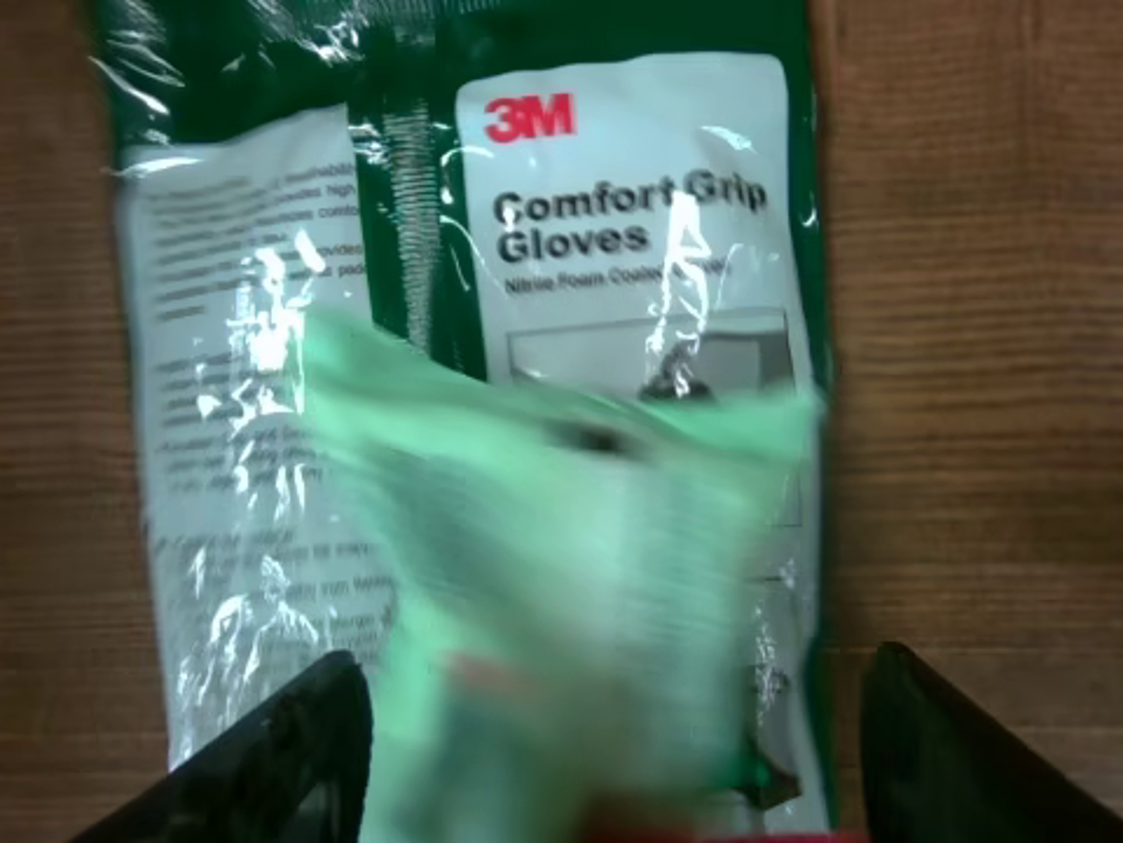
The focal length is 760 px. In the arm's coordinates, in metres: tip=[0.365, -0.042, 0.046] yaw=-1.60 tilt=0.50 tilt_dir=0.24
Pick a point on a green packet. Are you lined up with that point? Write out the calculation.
Green packet: pixel (492, 174)
Where the gripper would land: (635, 637)
Error right in the image ≈ -0.031 m
Error up in the image ≈ 0.083 m
Image right, in the arm's axes = (cos(yaw), sin(yaw)) = (cos(-1.60), sin(-1.60)) = (-0.029, -1.000)
Image up, in the arm's axes = (-sin(yaw), cos(yaw)) = (1.000, -0.029)
Move = error right * image right + error up * image up = -0.031 * (-0.029, -1.000) + 0.083 * (1.000, -0.029) = (0.084, 0.029) m
Target = tip + move = (0.365, -0.042) + (0.084, 0.029) = (0.449, -0.013) m
Distance to move = sqrt(0.084^2 + 0.029^2) = 0.089 m
Lined up (within 0.02 m)? 0.089 >= 0.02, so no
